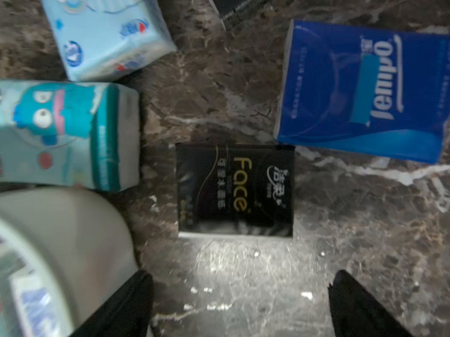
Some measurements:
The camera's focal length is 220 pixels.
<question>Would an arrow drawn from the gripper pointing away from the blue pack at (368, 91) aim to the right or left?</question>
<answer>left</answer>
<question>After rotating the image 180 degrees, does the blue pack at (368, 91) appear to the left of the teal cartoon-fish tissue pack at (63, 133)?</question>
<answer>yes</answer>
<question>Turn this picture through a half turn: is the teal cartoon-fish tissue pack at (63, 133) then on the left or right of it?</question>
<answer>right</answer>
